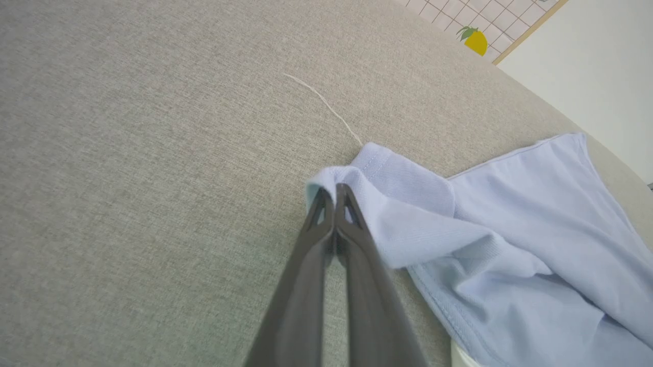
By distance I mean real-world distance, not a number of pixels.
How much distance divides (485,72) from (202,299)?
39.1 cm

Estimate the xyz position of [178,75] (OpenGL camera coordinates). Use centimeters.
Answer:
(-9.6, 6.6, -16.4)

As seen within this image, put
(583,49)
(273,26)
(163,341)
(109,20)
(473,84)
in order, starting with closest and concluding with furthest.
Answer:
(163,341), (109,20), (273,26), (473,84), (583,49)

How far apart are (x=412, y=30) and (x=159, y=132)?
0.972ft

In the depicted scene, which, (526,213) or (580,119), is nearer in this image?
(526,213)

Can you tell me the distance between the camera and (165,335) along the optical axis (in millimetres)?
114

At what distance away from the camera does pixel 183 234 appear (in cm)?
13.1

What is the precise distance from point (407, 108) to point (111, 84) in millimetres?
217

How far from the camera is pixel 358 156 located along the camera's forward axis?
0.591 feet

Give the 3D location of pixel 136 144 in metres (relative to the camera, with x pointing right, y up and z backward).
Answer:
(-0.106, 0.017, -0.140)

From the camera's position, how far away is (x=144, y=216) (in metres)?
0.129

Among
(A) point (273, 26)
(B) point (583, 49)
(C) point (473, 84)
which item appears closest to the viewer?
(A) point (273, 26)

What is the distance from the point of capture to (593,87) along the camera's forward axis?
2.851 ft

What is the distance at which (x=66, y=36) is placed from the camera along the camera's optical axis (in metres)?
0.150

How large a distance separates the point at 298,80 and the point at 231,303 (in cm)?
15.6

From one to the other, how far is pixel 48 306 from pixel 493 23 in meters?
0.965

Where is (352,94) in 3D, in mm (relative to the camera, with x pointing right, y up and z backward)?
(23, 66, -209)

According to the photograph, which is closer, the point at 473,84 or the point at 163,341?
the point at 163,341

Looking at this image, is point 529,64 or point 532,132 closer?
point 532,132

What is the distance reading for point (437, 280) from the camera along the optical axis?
0.163m

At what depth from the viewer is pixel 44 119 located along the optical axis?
0.424ft

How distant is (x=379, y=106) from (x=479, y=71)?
199 millimetres

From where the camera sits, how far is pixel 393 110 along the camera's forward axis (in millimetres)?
219
